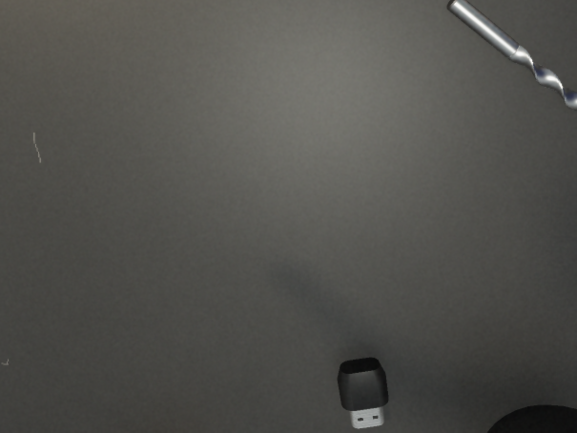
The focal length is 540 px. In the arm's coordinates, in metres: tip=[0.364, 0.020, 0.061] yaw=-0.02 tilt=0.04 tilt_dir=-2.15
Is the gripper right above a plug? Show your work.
Plug: at (363, 391)
Going straight down, the gripper lands at: (290, 134)
Gap right in the image ≈ 0.032 m
Gap up in the image ≈ -0.105 m
Image right, in the arm's axes = (cos(yaw), sin(yaw)) = (cos(-0.02), sin(-0.02)) = (1.000, -0.020)
Image up, in the arm's axes = (-sin(yaw), cos(yaw)) = (0.020, 1.000)
Move = gap right × image right + gap up × image up = 0.032 × (1.000, -0.020) + (-0.105) × (0.020, 1.000) = (0.030, -0.106) m
Goal = tip + move = (0.364, 0.020) + (0.030, -0.106) = (0.394, -0.086) m
Distance to move = √(0.030² + (-0.106)²) = 0.110 m
Lined up (within 0.02 m)? 0.110 ≥ 0.02, so no
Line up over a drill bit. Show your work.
Drill bit: at (508, 47)
Going straight down, the gripper lands at: (290, 134)
Gap right in the image ≈ 0.070 m
Gap up in the image ≈ 0.030 m
Image right, in the arm's axes = (cos(yaw), sin(yaw)) = (cos(-0.02), sin(-0.02)) = (1.000, -0.020)
Image up, in the arm's axes = (-sin(yaw), cos(yaw)) = (0.020, 1.000)
Move = gap right × image right + gap up × image up = 0.070 × (1.000, -0.020) + 0.030 × (0.020, 1.000) = (0.071, 0.029) m
Goal = tip + move = (0.364, 0.020) + (0.071, 0.029) = (0.435, 0.049) m
Distance to move = √(0.071² + 0.029²) = 0.077 m
Already lined up (within 0.02 m)? 0.077 ≥ 0.02, so no
